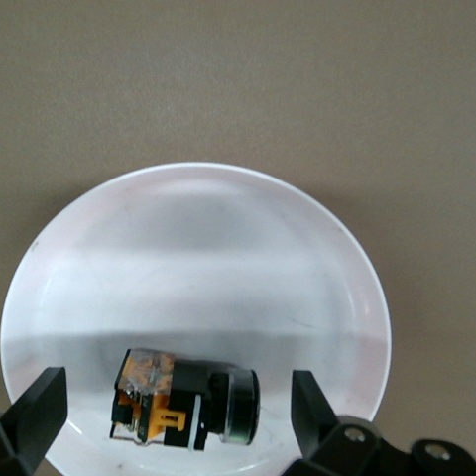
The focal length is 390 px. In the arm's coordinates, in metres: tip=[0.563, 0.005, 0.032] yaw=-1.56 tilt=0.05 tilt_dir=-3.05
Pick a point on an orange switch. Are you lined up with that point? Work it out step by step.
Orange switch: pixel (182, 400)
Spot straight below the gripper: (185, 343)
Gap right in the picture: about 0.000 m
Gap up in the picture: about -0.012 m
Picture right, in the arm's axes = (cos(yaw), sin(yaw)) = (cos(-1.56), sin(-1.56)) = (0.011, -1.000)
Picture up, in the arm's axes = (-sin(yaw), cos(yaw)) = (1.000, 0.011)
Move = gap right * picture right + gap up * picture up = 0.000 * (0.011, -1.000) + (-0.012) * (1.000, 0.011) = (-0.012, 0.000) m
Target = tip + move = (0.563, 0.005) + (-0.012, 0.000) = (0.551, 0.005) m
Distance to move = sqrt((-0.012)^2 + 0.000^2) = 0.012 m
Lined up (within 0.02 m)? 0.012 < 0.02, so yes
